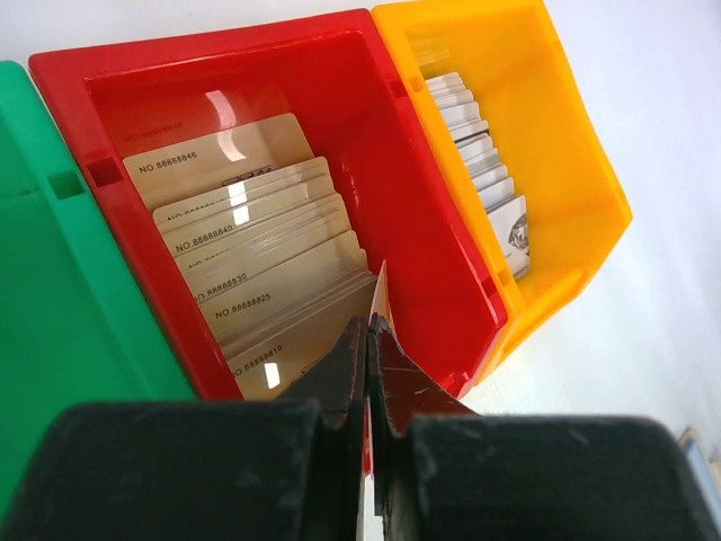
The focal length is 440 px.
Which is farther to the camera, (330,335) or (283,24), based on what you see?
(330,335)

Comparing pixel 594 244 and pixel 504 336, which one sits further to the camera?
pixel 594 244

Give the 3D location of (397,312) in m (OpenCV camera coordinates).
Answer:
(0.016, 0.021, 0.227)

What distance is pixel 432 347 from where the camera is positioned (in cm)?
21.9

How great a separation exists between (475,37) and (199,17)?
145mm

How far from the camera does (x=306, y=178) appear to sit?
0.211 m

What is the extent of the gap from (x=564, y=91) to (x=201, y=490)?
270mm

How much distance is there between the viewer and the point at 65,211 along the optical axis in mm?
114

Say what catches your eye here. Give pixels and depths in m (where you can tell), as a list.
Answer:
- red bin (406, 169): 0.185 m
- thin tan credit card (382, 294)

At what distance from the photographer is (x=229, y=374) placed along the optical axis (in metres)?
0.129

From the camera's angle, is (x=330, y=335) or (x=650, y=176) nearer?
(x=330, y=335)

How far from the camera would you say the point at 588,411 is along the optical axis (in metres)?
0.034

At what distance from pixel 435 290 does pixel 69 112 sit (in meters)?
0.149

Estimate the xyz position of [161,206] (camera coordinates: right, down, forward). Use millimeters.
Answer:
(-82, -26, 176)

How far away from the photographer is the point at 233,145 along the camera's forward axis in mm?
200

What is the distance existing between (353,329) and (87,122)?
9.3cm

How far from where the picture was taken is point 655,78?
0.450 meters

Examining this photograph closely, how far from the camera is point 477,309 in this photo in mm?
189
